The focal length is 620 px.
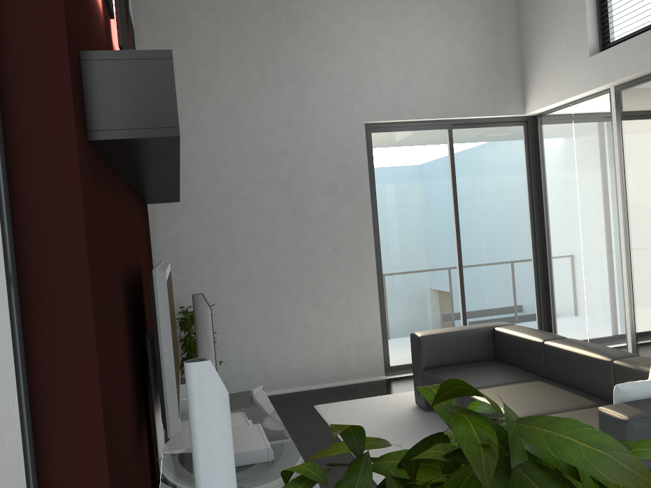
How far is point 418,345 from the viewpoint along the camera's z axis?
206 inches

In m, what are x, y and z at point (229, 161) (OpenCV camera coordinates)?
(-0.96, -0.81, 6.15)

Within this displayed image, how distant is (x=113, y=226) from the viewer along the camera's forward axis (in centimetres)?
266

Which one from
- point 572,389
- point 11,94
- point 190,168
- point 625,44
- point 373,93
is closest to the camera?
point 11,94

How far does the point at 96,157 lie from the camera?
2290 mm

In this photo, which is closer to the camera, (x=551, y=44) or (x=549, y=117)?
(x=551, y=44)

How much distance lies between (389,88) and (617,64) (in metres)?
2.16

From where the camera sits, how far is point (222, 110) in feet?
20.1

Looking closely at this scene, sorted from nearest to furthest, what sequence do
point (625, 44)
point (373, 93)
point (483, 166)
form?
1. point (625, 44)
2. point (373, 93)
3. point (483, 166)

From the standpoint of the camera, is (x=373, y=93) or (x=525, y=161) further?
(x=525, y=161)

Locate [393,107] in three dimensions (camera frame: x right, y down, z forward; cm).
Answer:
(71, -144, 654)

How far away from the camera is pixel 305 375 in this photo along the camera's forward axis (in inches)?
249

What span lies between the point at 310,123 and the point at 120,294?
3.99 m

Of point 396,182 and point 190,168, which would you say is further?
point 396,182

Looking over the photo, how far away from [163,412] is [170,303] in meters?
0.60

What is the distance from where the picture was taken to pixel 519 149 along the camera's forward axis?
7.02 meters

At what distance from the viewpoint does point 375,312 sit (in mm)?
6501

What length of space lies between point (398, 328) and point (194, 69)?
3.39 meters

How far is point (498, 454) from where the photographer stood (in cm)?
34

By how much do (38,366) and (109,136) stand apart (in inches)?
30.8

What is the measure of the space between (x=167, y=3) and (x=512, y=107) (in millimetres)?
3779

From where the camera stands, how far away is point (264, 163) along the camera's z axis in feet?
20.4

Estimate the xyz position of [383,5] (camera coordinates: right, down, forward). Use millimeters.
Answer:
(605, -2486, 6511)
